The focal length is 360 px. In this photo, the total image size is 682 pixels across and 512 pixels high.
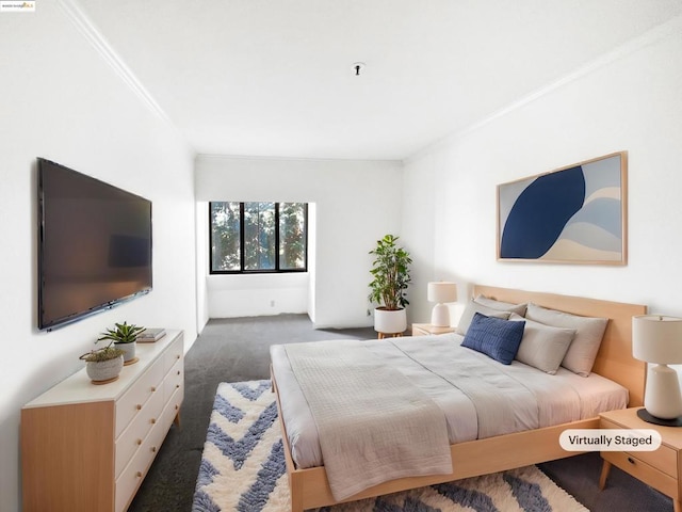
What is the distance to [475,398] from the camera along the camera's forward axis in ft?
6.81

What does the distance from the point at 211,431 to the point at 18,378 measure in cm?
138

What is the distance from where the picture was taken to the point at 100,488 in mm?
1563

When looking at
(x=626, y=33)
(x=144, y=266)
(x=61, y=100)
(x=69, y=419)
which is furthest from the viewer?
(x=144, y=266)

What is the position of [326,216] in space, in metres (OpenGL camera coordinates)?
(-0.23, 0.64, -5.72)

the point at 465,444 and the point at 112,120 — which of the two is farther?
the point at 112,120

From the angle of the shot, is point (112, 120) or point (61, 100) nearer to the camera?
point (61, 100)

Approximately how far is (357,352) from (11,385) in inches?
82.7

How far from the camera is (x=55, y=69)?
181 cm

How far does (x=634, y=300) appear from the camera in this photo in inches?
93.0

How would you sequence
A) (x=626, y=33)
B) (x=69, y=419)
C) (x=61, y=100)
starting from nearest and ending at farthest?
(x=69, y=419) → (x=61, y=100) → (x=626, y=33)

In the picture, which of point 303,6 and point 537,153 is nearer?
point 303,6

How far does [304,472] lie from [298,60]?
8.37 ft

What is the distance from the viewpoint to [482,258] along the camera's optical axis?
12.6ft

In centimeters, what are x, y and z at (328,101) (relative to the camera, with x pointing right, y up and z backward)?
(-11, 142, -330)

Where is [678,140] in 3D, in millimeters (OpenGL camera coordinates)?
(1981, 679, -2107)

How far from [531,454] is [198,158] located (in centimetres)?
524

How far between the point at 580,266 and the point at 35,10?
3.61m

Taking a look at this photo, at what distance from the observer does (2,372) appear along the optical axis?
146 cm

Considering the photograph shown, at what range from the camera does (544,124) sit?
9.92ft

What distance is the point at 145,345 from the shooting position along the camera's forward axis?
2.43 metres

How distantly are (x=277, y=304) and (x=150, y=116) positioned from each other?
4.30 metres

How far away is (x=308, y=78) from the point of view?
2.81m
